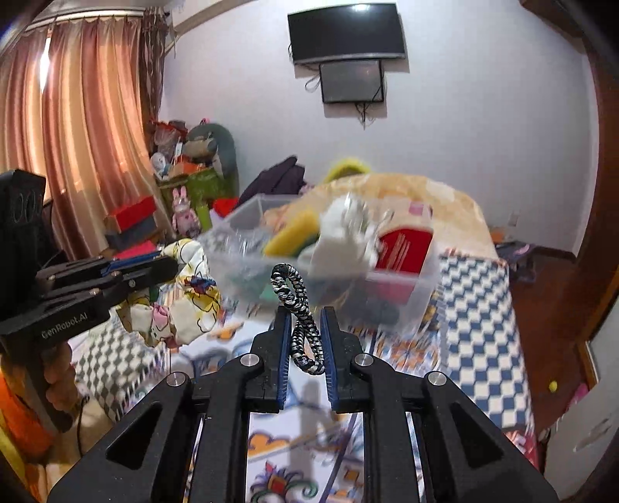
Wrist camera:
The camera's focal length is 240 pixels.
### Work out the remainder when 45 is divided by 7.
The remainder is 3.

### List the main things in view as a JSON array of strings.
["black gripper", "second black gripper", "black and white patterned cord", "clear plastic bin", "patterned cloth", "peach blanket", "striped curtains", "wall-mounted screen", "pink rabbit figure", "hand"]

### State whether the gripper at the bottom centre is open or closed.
The gripper is slightly open, with a narrow gap between its jaws.

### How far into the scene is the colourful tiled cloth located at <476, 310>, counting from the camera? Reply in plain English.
Roughly 20.9 centimeters from the viewpoint.

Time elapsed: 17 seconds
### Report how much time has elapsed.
17 seconds have elapsed.

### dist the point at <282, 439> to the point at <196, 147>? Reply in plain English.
I'd say 194.3 centimeters.

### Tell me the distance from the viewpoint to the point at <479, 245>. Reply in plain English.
Its depth is about 54.9 centimeters.

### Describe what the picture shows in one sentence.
A black gripper is in front of a patterned cloth surface with a clear plastic bin of assorted items on it, while a hand at the left holds another black gripper, in a room with curtains and a screen on the wall.

